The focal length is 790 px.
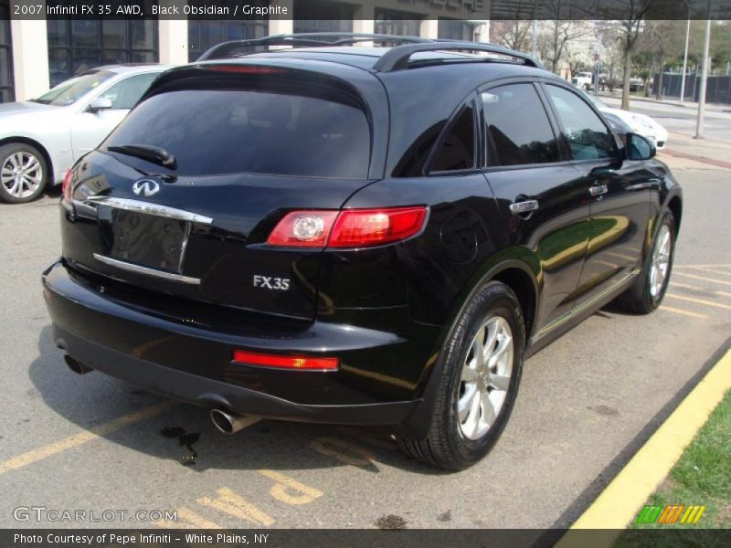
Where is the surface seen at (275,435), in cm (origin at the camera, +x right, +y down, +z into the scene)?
(-45, 80, 394)

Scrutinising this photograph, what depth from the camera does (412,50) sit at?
377 centimetres

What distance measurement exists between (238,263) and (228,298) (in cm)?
15

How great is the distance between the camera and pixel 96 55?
1975cm

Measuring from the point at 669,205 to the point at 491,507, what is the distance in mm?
3730

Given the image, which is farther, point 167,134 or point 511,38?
point 511,38

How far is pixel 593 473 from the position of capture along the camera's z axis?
12.2 ft

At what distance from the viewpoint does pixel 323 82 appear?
3.37 meters

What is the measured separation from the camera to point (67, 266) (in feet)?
12.4

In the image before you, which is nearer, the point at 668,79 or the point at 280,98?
the point at 280,98

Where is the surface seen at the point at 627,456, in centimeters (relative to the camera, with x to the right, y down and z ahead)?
(130, 90, 392)

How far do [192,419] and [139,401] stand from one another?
0.38 m

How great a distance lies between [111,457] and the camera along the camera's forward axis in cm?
367

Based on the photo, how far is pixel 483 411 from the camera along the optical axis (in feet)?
12.2

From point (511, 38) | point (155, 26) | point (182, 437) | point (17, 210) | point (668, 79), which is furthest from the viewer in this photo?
point (668, 79)

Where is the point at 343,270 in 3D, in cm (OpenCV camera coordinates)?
(-8, -1, 300)

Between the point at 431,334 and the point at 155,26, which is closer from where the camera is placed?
the point at 431,334

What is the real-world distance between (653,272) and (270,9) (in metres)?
20.4

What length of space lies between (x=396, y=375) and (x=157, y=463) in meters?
1.27

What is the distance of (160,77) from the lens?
394 cm

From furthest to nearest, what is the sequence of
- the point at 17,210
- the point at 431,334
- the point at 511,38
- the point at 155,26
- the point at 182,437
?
the point at 511,38
the point at 155,26
the point at 17,210
the point at 182,437
the point at 431,334

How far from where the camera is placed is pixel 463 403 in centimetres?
356

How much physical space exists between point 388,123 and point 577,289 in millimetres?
1878
